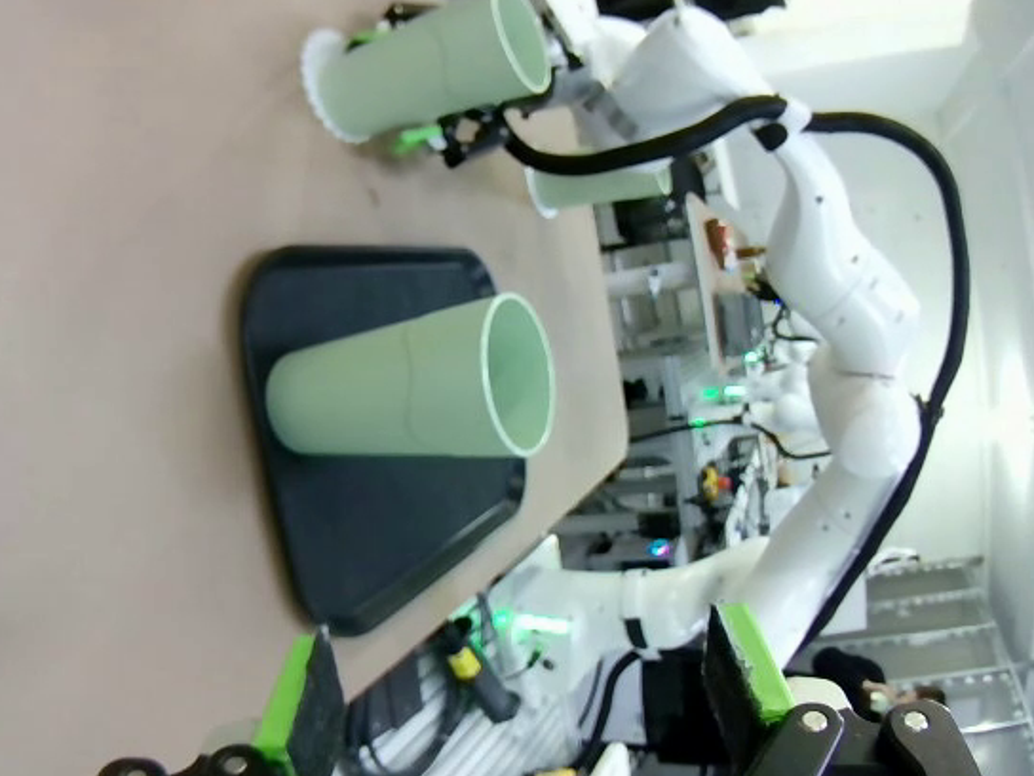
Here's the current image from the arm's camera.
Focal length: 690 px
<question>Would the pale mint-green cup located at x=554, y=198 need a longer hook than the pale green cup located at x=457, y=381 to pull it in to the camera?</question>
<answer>Yes</answer>
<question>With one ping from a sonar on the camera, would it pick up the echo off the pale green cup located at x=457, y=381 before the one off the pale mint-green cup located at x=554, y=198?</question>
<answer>Yes</answer>
